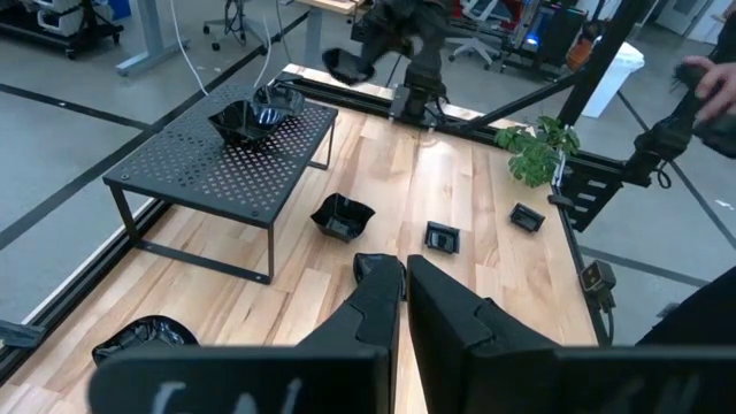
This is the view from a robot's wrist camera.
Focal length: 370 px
Depth to the spot at pixel column 227, row 32, please. Use feet.
Answer:
10.3 feet
Which one is less deep in the scene, the spot at pixel column 562, row 54 or the spot at pixel column 659, row 291?
Answer:
the spot at pixel column 659, row 291
Depth estimate for the spot at pixel column 133, row 174, please. Use feet.
Answer:
1.5 feet
